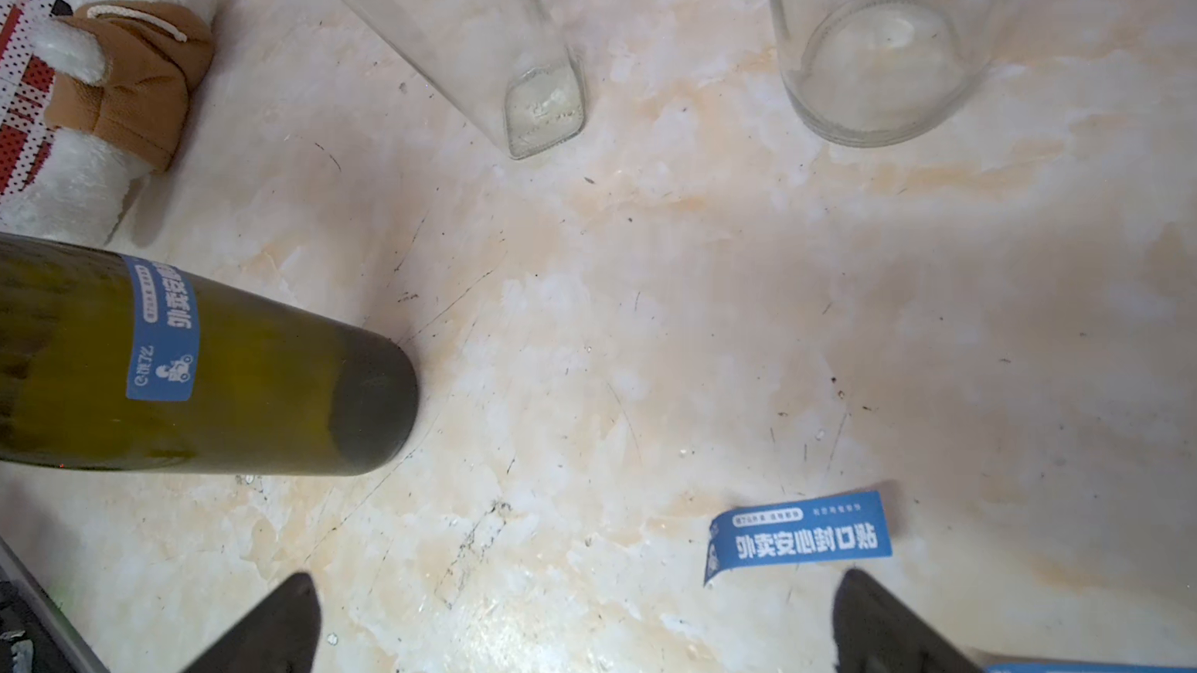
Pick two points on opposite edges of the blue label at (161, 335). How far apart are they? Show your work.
Physical size ≈ 5.1 cm
Edge pixels: (159, 264), (164, 401)
Apparent size = √((164 - 159)² + (401 - 264)²) = 137 px
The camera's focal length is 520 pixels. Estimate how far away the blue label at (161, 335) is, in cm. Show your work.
Depth = focal length · physical size / apparent size = 520 · 5.1 / 137 = 19.4 cm
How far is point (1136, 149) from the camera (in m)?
0.181
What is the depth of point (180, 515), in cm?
37.5
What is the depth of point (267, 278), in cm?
39.6
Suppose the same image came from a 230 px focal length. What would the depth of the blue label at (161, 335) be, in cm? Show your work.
Depth = focal length · physical size / apparent size = 230 · 5.1 / 137 = 8.6 cm
